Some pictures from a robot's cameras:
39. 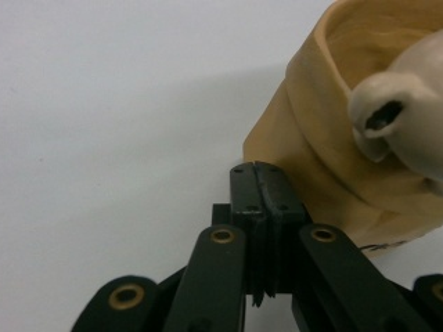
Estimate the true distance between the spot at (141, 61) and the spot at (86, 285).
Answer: Approx. 12.2 cm.
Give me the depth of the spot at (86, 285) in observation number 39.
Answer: Approx. 11.6 cm.
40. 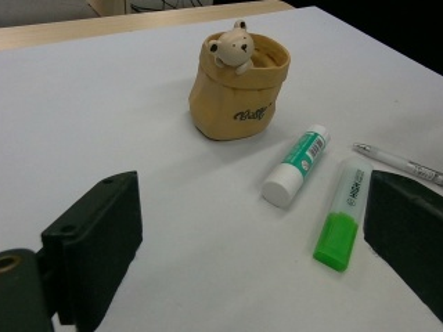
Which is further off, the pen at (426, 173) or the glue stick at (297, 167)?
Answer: The pen.
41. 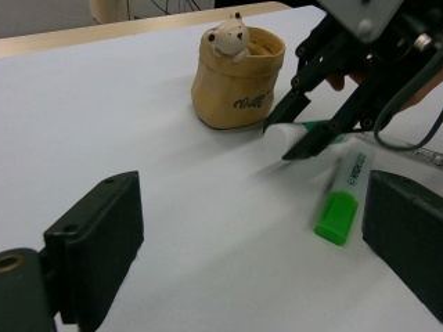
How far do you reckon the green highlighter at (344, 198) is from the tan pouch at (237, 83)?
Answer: Approx. 13.3 cm.
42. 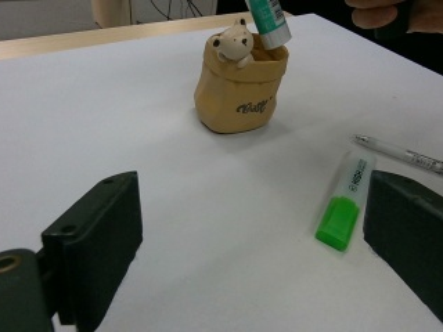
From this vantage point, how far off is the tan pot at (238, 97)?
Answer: Approx. 27.3 cm.
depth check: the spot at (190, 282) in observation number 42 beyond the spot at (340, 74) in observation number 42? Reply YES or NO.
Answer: NO.
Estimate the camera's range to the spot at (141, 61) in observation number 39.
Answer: Approx. 17.5 cm.
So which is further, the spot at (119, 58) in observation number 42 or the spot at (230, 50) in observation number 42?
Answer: The spot at (119, 58) in observation number 42.
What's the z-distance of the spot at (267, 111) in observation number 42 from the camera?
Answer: Approx. 30.0 cm.
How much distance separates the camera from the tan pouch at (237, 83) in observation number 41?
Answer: Approx. 26.5 cm.
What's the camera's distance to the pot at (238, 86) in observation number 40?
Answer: Approx. 24.5 cm.
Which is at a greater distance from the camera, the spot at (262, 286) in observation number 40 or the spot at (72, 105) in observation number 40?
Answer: The spot at (72, 105) in observation number 40.
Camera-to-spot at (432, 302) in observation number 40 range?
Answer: Approx. 7.1 cm.
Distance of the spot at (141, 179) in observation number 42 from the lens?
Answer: Approx. 25.0 cm.
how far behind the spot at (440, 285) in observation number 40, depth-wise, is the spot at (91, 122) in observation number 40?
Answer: Approx. 21.2 cm.
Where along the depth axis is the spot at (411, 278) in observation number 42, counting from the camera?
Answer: Approx. 7.8 cm.
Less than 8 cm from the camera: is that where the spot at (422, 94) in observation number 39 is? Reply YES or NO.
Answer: YES.
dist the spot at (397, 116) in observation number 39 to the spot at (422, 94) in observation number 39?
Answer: Approx. 0.5 cm.
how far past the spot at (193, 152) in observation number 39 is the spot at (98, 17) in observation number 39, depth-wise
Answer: Approx. 4.1 cm.
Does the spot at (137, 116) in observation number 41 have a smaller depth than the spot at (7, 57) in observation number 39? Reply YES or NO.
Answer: NO.
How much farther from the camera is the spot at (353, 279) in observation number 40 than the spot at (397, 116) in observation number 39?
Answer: 16.3 cm.
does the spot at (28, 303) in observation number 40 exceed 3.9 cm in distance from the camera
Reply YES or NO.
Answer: YES.
